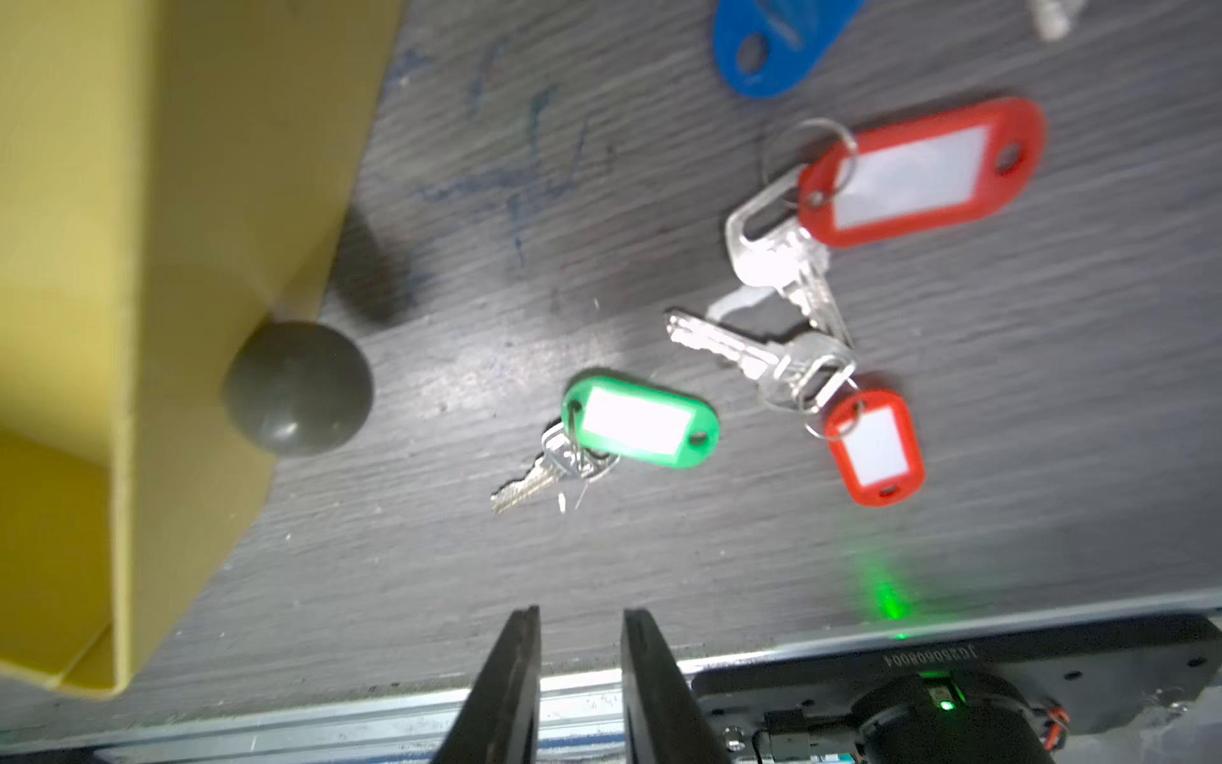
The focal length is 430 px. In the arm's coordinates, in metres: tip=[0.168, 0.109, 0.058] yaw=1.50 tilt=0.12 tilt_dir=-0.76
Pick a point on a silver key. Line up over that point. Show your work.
Silver key: at (566, 463)
Spot straight below the gripper: (605, 461)
Error right in the picture ~ -0.013 m
Error up in the picture ~ -0.001 m
Picture right, in the arm's axes = (cos(yaw), sin(yaw)) = (cos(1.50), sin(1.50)) = (0.071, 0.997)
Picture up, in the arm's axes = (-sin(yaw), cos(yaw)) = (-0.997, 0.071)
Move = error right * picture right + error up * picture up = -0.013 * (0.071, 0.997) + (-0.001) * (-0.997, 0.071) = (0.000, -0.013) m
Target = tip + move = (0.168, 0.109) + (0.000, -0.013) = (0.168, 0.096) m
Length of the move = sqrt(0.000**2 + (-0.013)**2) = 0.013 m
Lined up already (within 0.02 m)? 0.013 < 0.02, so yes
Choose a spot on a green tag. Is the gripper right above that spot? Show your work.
Green tag: at (642, 423)
Spot straight below the gripper: (605, 461)
Error right in the picture ~ 0.010 m
Error up in the picture ~ 0.017 m
Picture right, in the arm's axes = (cos(yaw), sin(yaw)) = (cos(1.50), sin(1.50)) = (0.071, 0.997)
Picture up, in the arm's axes = (-sin(yaw), cos(yaw)) = (-0.997, 0.071)
Move = error right * picture right + error up * picture up = 0.010 * (0.071, 0.997) + 0.017 * (-0.997, 0.071) = (-0.016, 0.011) m
Target = tip + move = (0.168, 0.109) + (-0.016, 0.011) = (0.152, 0.120) m
Length of the move = sqrt((-0.016)**2 + 0.011**2) = 0.019 m
Lined up (within 0.02 m)? 0.019 < 0.02, so yes
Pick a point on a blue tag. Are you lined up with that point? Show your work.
Blue tag: at (799, 27)
Spot straight below the gripper: (605, 461)
Error right in the picture ~ 0.034 m
Error up in the picture ~ 0.105 m
Picture right, in the arm's axes = (cos(yaw), sin(yaw)) = (cos(1.50), sin(1.50)) = (0.071, 0.997)
Picture up, in the arm's axes = (-sin(yaw), cos(yaw)) = (-0.997, 0.071)
Move = error right * picture right + error up * picture up = 0.034 * (0.071, 0.997) + 0.105 * (-0.997, 0.071) = (-0.102, 0.041) m
Target = tip + move = (0.168, 0.109) + (-0.102, 0.041) = (0.066, 0.150) m
Length of the move = sqrt((-0.102)**2 + 0.041**2) = 0.110 m
Lined up (within 0.02 m)? 0.110 >= 0.02, so no
